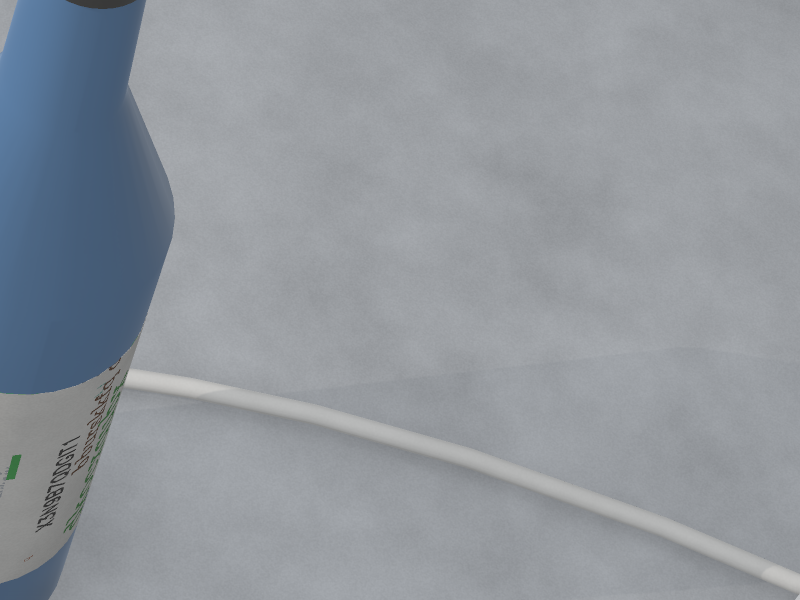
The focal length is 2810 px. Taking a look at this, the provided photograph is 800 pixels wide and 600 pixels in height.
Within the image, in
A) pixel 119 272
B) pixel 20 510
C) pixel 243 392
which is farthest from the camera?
pixel 243 392

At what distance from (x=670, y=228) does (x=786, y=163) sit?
62mm

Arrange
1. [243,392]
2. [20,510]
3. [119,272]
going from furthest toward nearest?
[243,392], [20,510], [119,272]

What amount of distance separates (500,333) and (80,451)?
232 mm

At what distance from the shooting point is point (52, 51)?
66.6cm

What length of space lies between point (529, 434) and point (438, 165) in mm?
114

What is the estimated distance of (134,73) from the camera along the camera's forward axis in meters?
1.008

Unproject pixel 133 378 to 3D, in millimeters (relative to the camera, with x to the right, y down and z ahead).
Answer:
(-88, 26, 929)

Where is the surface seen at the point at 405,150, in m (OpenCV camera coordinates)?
(0.002, -0.054, 1.020)

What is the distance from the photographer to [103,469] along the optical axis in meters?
0.914

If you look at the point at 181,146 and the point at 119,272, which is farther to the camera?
the point at 181,146

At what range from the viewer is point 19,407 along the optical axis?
0.752 metres

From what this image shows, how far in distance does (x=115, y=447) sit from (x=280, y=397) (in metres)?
0.059

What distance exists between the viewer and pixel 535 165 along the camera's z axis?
1031 millimetres

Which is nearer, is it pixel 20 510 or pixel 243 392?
pixel 20 510

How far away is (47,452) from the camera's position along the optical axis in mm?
778

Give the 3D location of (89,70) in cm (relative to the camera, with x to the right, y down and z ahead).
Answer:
(-7.4, -5.5, 67.0)

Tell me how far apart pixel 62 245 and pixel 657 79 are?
1.356 feet

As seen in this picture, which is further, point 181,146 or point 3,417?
point 181,146

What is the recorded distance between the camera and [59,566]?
86.6 centimetres

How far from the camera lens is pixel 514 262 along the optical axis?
100.4 cm

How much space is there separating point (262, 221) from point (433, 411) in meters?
0.092

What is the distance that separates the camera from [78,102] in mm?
679
